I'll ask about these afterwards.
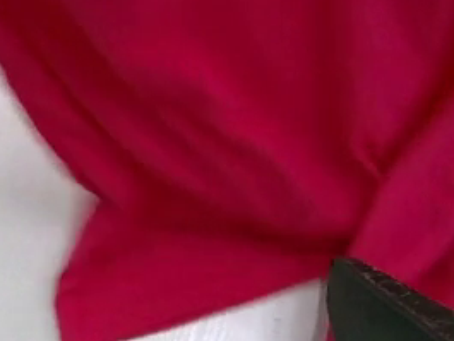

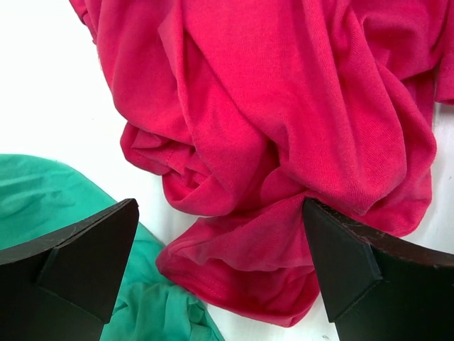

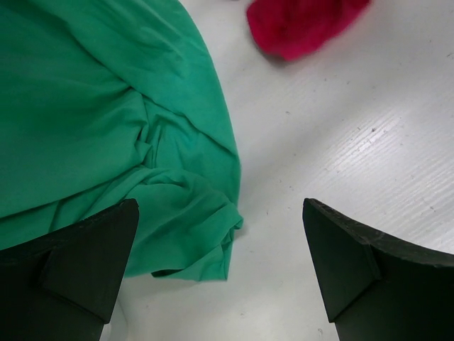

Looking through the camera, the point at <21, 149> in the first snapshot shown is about 488 mm away.
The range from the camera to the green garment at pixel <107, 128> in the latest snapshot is 265 mm.
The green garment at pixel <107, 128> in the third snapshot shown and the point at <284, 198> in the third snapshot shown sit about 178 mm from each other.
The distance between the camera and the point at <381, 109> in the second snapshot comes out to 111 mm.
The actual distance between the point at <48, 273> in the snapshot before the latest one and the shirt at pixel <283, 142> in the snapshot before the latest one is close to 100 mm.
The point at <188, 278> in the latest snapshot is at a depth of 238 mm.
